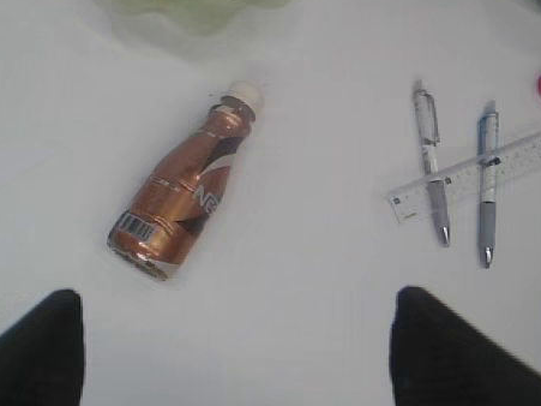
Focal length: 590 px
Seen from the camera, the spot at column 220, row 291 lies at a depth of 466 mm.
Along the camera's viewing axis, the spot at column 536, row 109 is 552 mm out.
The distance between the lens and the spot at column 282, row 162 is 498 mm.
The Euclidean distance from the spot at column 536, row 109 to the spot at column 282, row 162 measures 241 mm.
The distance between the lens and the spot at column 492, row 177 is 521 mm.
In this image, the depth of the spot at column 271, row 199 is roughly 489 mm.
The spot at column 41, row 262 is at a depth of 446 mm.
